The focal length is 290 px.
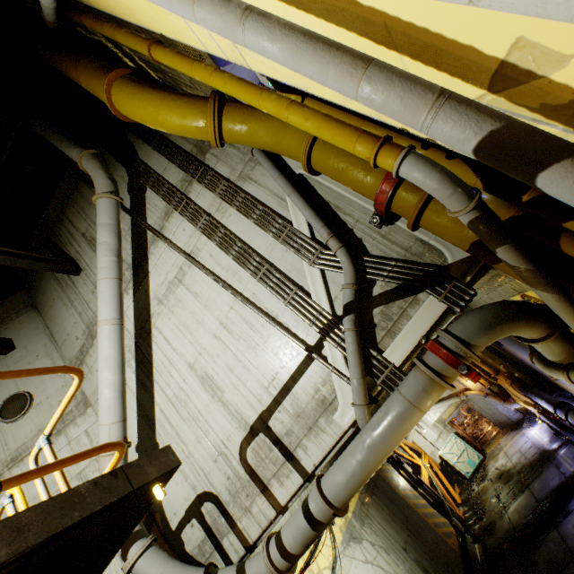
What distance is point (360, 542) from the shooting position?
921 centimetres

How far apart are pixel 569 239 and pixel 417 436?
2122 cm

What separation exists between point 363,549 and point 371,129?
38.3 ft

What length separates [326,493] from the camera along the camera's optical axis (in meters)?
4.40

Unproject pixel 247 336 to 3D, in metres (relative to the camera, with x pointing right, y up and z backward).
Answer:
(-0.84, -1.05, -6.04)

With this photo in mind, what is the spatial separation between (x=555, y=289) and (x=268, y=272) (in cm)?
433

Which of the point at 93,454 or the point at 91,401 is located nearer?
the point at 93,454

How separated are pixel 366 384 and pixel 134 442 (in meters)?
5.95

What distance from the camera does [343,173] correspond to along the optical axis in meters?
4.76

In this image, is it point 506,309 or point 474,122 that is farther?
point 506,309

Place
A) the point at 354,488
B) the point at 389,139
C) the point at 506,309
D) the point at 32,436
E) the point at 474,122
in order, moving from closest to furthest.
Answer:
the point at 474,122
the point at 389,139
the point at 506,309
the point at 354,488
the point at 32,436

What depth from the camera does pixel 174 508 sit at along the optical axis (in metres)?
6.23

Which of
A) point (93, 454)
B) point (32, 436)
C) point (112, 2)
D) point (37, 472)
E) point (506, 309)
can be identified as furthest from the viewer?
point (32, 436)

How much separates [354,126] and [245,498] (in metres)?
6.50

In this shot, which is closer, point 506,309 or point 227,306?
point 506,309

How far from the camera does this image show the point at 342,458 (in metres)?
4.47

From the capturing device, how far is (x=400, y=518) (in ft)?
37.8

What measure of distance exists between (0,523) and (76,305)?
8.58m

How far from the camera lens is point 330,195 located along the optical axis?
18.6 ft

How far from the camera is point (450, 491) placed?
1705cm

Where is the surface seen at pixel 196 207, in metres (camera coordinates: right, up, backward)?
(-2.19, 1.93, -6.98)

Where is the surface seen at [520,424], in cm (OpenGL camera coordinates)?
(1389, -818, -1706)

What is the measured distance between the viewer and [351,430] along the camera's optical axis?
5.01 metres
